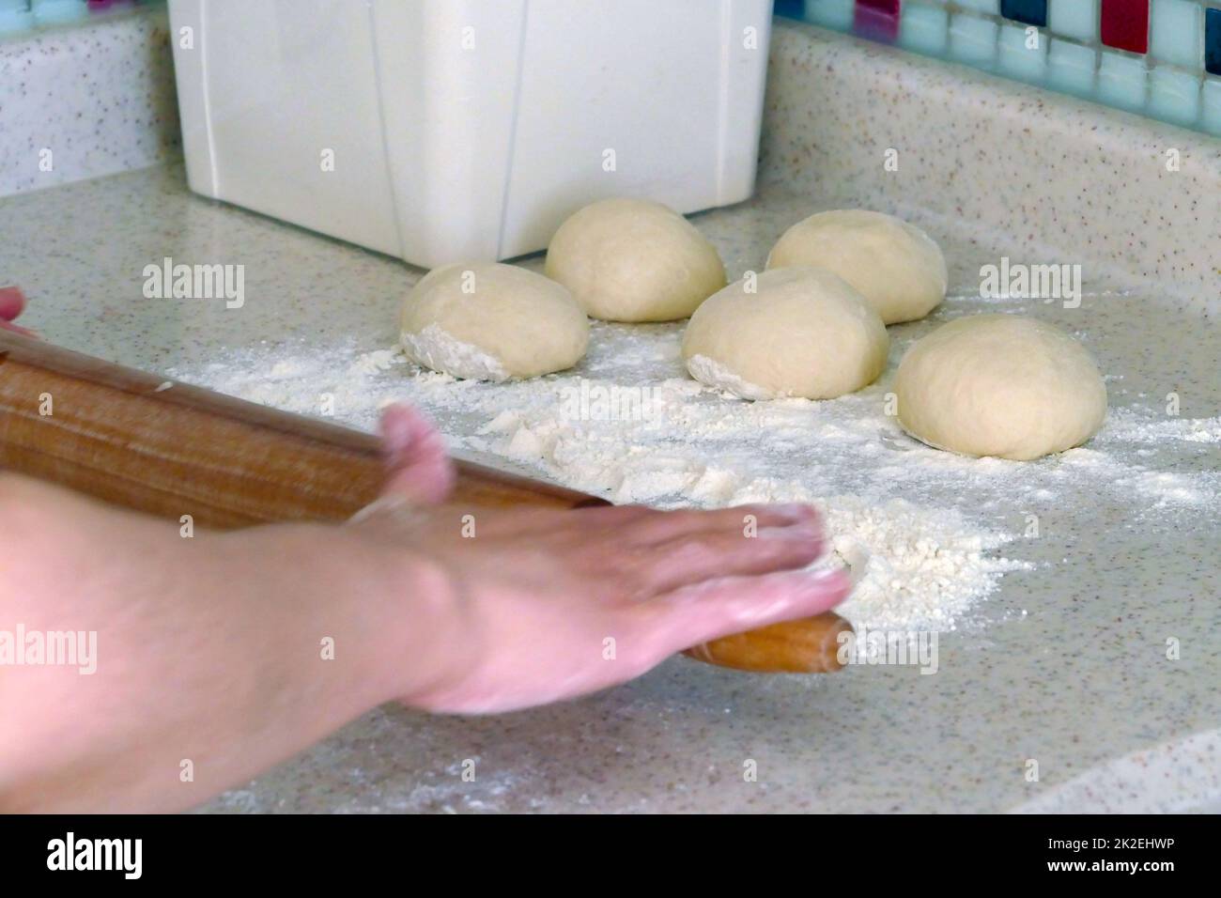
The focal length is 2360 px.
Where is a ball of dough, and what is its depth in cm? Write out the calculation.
Position in the image: (1000, 389)
Edge pixels: (895, 384), (1105, 394)
Size in pixels = sqrt((1105 - 895)^2 + (394 - 384)^2) = 210 px
Physical size ≈ 9.0 cm
Distance = focal length * physical size / size in pixels = 2360 * 9.0 / 210 = 101.1 cm
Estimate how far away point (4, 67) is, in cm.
128.8
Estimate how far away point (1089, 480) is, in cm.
99.2
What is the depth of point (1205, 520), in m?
0.95
